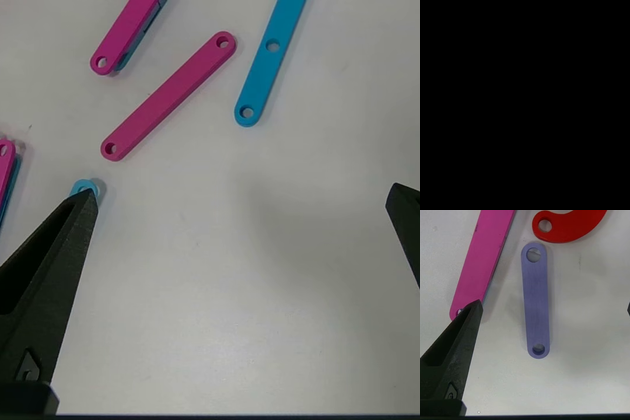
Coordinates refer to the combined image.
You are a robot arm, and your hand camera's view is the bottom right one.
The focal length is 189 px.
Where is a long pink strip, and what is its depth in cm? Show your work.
Location: (483, 259)
Endpoints: (465, 259), (495, 268)
Span in the image = √((495 - 465)² + (268 - 259)²) = 31 px
True span ≈ 2.1 cm
Distance from the camera = focal length · true span / span in the image = 189 · 2.1 / 31 = 12.8 cm
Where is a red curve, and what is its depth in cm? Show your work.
Location: (569, 226)
Endpoints: (531, 226), (595, 226)
Span in the image = 595 - 531 = 64 px
True span ≈ 4.4 cm
Distance from the camera = focal length · true span / span in the image = 189 · 4.4 / 64 = 13.0 cm
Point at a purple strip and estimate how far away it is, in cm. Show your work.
Location: (535, 300)
Endpoints: (533, 242), (538, 358)
Span in the image = √((538 - 533)² + (358 - 242)²) = 116 px
True span ≈ 9.0 cm
Distance from the camera = focal length · true span / span in the image = 189 · 9.0 / 116 = 14.7 cm
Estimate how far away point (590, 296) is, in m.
0.147
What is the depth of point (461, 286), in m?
0.133
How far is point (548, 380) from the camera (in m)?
0.163
